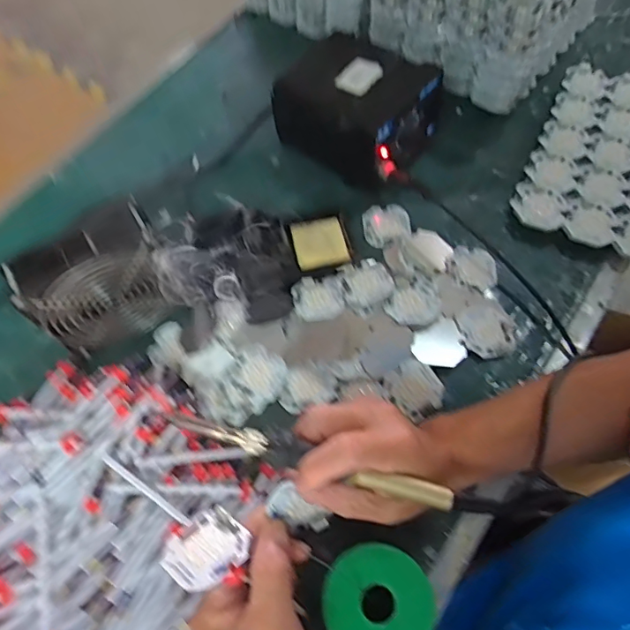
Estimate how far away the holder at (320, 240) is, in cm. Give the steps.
Edge pixels: (292, 248), (348, 237)
Real size ≈ 5.7 cm
Apparent size = √((348 - 292)² + (248 - 237)²) = 57 px
Focal length ≈ 500 px
Distance from the camera = focal length · real size / apparent size = 500 · 5.7 / 57 = 50.0 cm
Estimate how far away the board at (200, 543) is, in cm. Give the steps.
Edge pixels: (173, 580), (240, 523)
Real size ≈ 5.2 cm
Apparent size = √((240 - 173)² + (580 - 523)²) = 88 px
Distance from the camera = focal length · real size / apparent size = 500 · 5.2 / 88 = 29.5 cm
